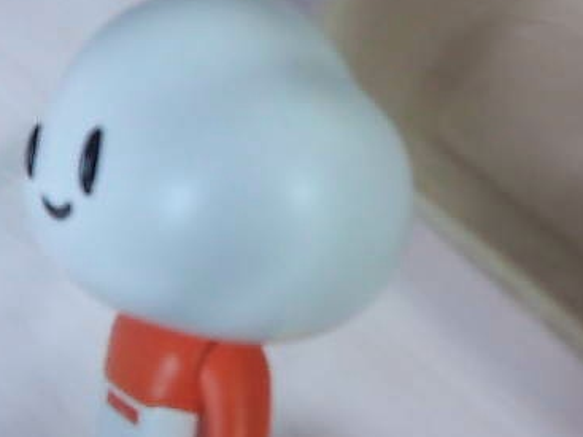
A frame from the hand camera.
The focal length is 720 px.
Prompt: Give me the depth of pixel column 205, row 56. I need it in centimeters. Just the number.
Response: 7.3

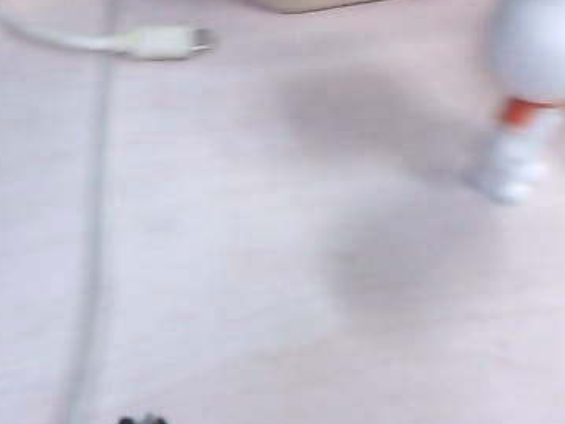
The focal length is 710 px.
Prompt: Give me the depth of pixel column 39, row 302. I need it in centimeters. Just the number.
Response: 20.2

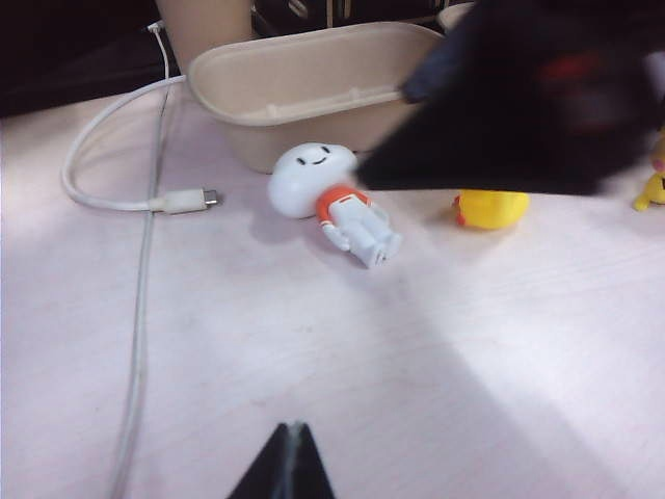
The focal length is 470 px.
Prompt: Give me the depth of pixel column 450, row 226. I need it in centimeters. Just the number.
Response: 27.2

